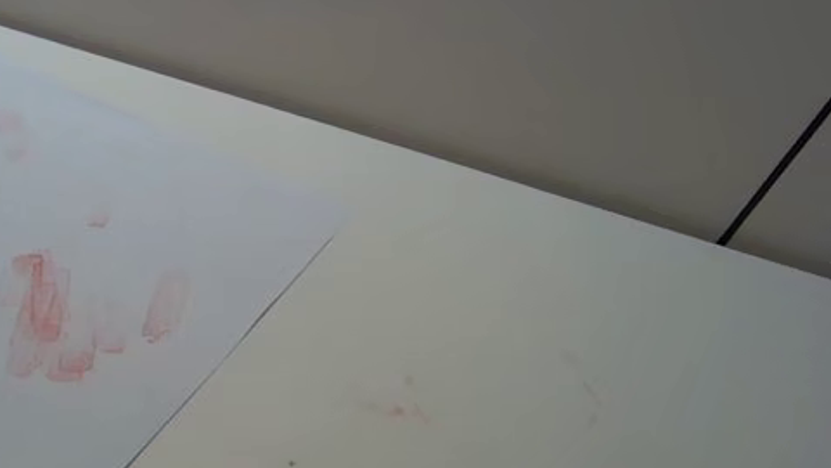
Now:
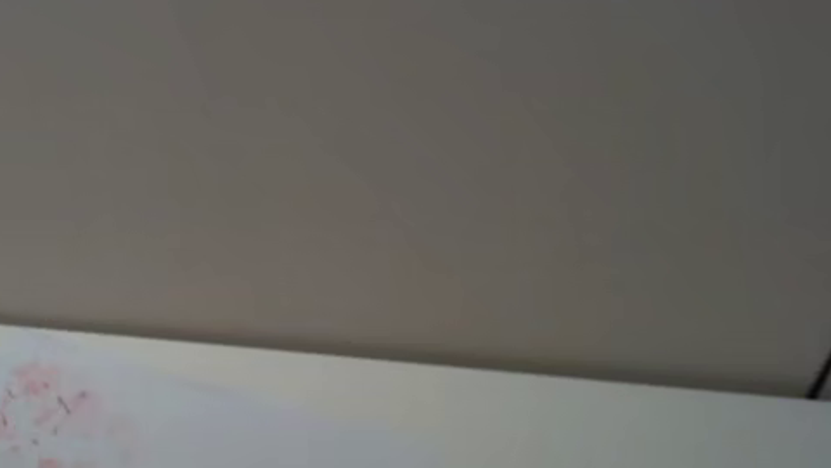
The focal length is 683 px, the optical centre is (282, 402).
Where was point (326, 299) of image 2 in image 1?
[257, 37]
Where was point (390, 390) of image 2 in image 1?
[306, 148]
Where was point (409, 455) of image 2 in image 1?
[314, 207]
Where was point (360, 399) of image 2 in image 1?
[274, 150]
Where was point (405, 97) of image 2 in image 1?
out of view
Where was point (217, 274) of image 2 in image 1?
out of view
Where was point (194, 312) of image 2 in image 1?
[110, 29]
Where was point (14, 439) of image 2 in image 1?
out of view
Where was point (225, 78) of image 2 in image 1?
out of view
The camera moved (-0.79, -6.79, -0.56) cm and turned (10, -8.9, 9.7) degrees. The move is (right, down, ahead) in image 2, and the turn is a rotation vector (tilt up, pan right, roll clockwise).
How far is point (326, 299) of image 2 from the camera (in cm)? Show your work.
In image 1: (257, 37)
Lens distortion: small
Without the rotation = (257, 37) rotated by (-10, 8.9, -9.7) degrees = (314, 178)
Parallax in y = 178 − 299 = -121 px
Pixels from centre = 178 − 402 = -224 px
Depth = (focal length × move down − pixels from centre × move ahead) / parallax = (683 × (-6.79) − (-224) × (-0.56)) / (-121) = (-4637.57 − 125.44) / (-121) = -4763.01 / (-121) = 39.4 cm
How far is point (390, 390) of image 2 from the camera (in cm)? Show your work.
In image 1: (306, 148)
Lens distortion: small
Without the rotation = (306, 148) rotated by (-10, 8.9, -9.7) degrees = (378, 265)
Parallax in y = 265 − 390 = -125 px
Pixels from centre = 265 − 402 = -137 px
Depth = (focal length × move down − pixels from centre × move ahead) / parallax = (683 × (-6.79) − (-137) × (-0.56)) / (-125) = (-4637.57 − 76.72) / (-125) = -4714.29 / (-125) = 37.7 cm
